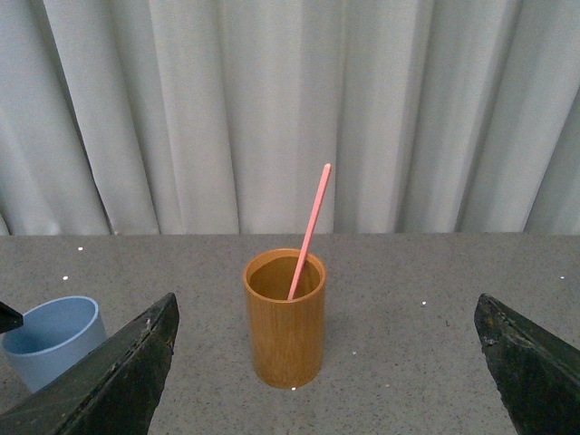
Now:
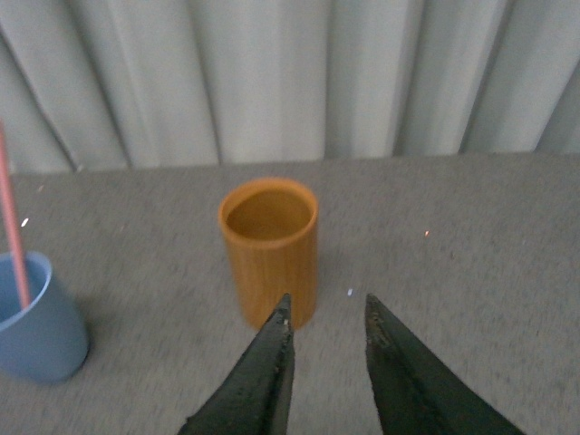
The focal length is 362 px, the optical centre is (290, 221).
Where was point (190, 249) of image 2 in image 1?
[211, 308]
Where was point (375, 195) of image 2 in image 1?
[378, 266]
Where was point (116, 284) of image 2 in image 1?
hidden
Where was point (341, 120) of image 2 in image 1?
[348, 199]
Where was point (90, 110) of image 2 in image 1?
[133, 183]
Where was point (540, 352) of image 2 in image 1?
hidden
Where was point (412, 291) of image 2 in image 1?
[411, 354]
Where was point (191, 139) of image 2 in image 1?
[217, 211]
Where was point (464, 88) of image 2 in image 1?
[455, 176]
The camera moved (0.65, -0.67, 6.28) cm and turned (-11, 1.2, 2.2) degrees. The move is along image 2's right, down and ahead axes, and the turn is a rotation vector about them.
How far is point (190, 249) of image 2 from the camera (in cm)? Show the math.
In image 1: (211, 308)
Lens distortion: small
Without the rotation = (211, 308) rotated by (11, -1.2, -2.2) degrees = (207, 240)
Parallax in x = 207 - 190 = 17 px
Pixels from centre = 207 - 290 = -83 px
Depth = (focal length × move right - pixels from centre × move ahead) / parallax = (362 × 0.65 - (-83) × 6.28) / 17 = (235.3 - (-521.24)) / 17 = 756.54 / 17 = 44.5 cm
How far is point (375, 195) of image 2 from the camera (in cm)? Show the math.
In image 1: (378, 266)
Lens distortion: small
Without the rotation = (378, 266) rotated by (11, -1.2, -2.2) degrees = (370, 193)
Parallax in x = 370 - 375 = -5 px, too small to triangulate
Estimated depth ≈ 52.0 cm
